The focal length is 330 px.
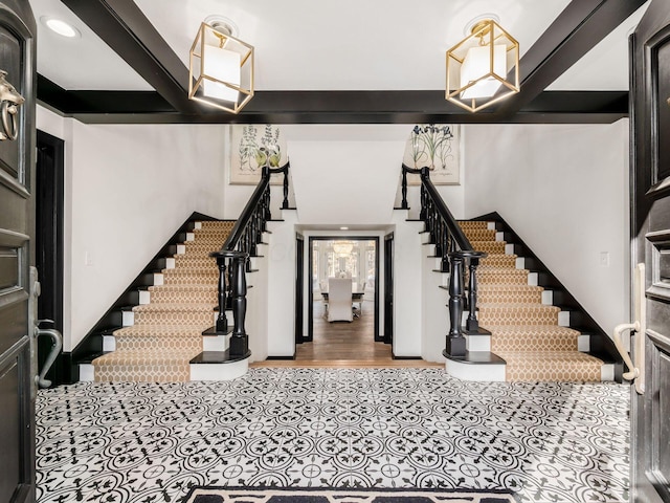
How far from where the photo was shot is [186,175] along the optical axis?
4.70 m

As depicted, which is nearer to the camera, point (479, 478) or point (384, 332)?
point (479, 478)

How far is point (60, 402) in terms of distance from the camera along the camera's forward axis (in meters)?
2.21

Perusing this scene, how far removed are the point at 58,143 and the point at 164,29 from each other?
56.0 inches

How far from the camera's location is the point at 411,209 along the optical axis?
5.66 metres

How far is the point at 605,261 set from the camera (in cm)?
294

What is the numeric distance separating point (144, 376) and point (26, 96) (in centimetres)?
226

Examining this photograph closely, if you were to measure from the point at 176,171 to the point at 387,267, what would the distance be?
357 cm

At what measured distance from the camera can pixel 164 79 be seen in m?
2.24

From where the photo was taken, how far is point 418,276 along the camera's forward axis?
5176 mm

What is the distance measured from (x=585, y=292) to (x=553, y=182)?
4.12 feet

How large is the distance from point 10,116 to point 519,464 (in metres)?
2.21

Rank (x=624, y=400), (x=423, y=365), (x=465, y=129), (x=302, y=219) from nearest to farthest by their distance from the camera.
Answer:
(x=624, y=400)
(x=423, y=365)
(x=302, y=219)
(x=465, y=129)

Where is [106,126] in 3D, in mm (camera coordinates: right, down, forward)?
(-2118, -1158, 3064)

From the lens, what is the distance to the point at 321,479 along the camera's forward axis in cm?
141

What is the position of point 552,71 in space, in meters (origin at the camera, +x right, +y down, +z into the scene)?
(1.39, -1.15, 2.12)

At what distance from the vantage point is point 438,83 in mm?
2547

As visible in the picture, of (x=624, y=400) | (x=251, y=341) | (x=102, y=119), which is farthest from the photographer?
(x=251, y=341)

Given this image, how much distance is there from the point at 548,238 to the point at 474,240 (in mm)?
970

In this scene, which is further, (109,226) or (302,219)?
(302,219)

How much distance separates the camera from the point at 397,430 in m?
1.81

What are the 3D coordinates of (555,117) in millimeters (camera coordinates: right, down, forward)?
(1861, -1127, 2795)

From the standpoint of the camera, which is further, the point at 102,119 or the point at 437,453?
the point at 102,119
